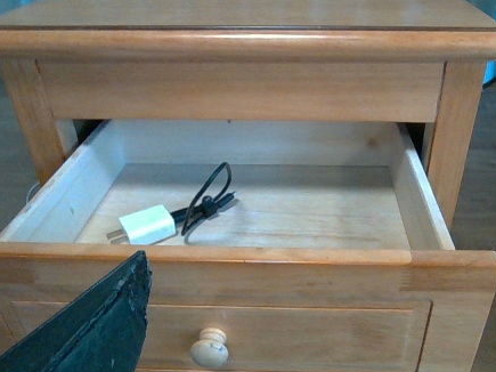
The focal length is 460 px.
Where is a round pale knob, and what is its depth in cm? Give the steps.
Position in the image: (209, 347)
Edges: (209, 328), (209, 368)
Apparent span = 368 − 328 = 40 px
Physical span ≈ 2.5 cm
Distance from the camera = focal length × physical span / apparent span = 460 × 2.5 / 40 = 28.8 cm
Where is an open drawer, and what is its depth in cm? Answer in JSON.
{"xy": [303, 309], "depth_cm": 30.0}
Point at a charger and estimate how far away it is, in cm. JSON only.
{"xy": [147, 224], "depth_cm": 44.3}
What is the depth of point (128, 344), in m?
0.090
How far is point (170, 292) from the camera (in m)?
0.295
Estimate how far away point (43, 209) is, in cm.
39.7
